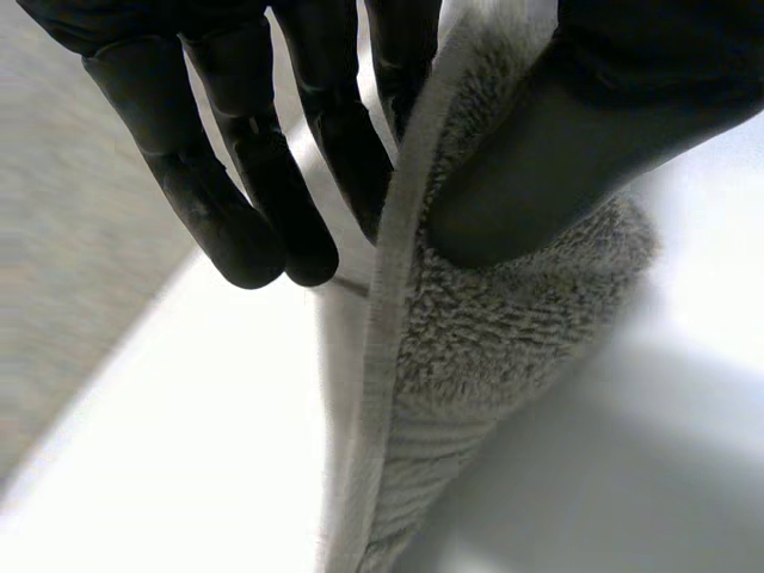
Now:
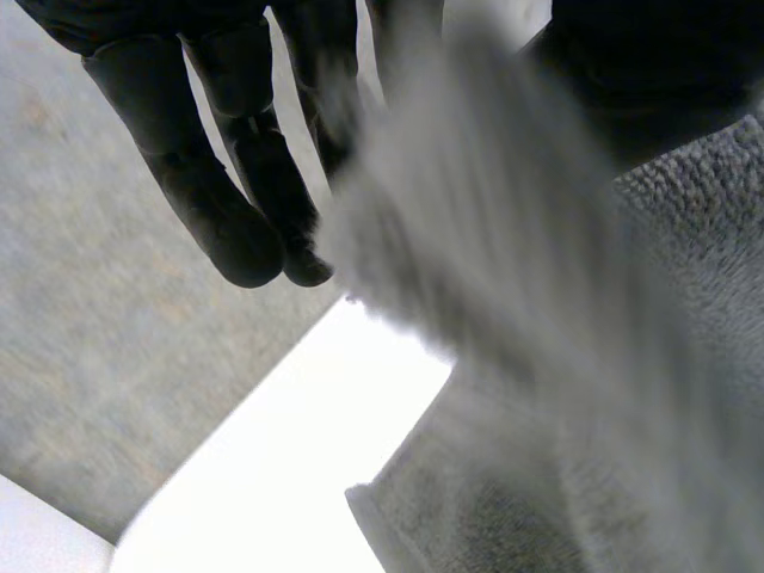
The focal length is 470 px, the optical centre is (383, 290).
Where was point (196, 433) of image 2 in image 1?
[64, 393]
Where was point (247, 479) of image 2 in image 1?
[104, 430]
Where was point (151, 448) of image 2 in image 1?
[15, 414]
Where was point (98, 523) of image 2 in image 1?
out of view
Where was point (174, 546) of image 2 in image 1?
[39, 501]
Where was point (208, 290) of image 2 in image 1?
[52, 250]
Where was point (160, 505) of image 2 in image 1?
[32, 466]
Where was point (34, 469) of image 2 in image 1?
out of view
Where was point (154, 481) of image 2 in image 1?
[25, 445]
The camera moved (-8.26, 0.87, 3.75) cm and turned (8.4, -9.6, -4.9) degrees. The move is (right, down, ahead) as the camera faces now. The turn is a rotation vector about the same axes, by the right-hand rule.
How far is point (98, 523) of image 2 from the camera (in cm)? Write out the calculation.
Match in image 1: out of view, so can't triangulate
Estimated depth: about 57.9 cm
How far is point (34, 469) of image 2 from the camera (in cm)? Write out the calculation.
Match in image 1: out of view, so can't triangulate
Estimated depth: about 55.1 cm
